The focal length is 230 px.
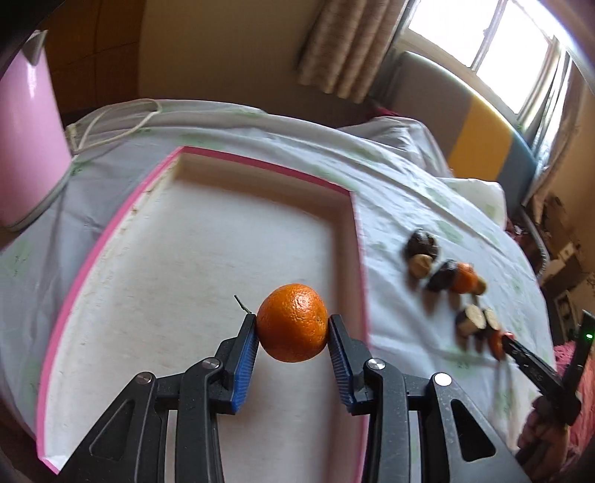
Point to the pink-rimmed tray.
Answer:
(93, 260)

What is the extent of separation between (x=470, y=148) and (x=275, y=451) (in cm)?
130.6

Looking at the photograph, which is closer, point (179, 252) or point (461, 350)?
point (179, 252)

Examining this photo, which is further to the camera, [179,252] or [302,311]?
[179,252]

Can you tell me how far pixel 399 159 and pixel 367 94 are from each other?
2.590ft

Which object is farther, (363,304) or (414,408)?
(363,304)

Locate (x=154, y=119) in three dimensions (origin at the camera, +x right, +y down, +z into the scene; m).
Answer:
(-0.223, -0.227, 0.267)

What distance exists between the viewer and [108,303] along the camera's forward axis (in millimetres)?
120

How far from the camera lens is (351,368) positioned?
74 mm

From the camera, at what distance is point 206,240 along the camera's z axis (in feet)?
0.57

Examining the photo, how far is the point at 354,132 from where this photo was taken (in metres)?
0.62

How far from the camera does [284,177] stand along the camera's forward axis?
217mm

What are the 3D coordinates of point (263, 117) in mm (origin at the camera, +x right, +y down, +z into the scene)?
(-46, -228, 314)

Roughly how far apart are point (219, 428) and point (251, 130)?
35.6 cm

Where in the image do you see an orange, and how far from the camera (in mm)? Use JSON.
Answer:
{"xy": [292, 322], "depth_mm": 98}

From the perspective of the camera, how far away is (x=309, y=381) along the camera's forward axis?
0.14 m

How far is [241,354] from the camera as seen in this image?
0.08m

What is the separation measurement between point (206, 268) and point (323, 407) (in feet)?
0.42

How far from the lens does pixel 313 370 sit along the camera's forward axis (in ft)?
0.46
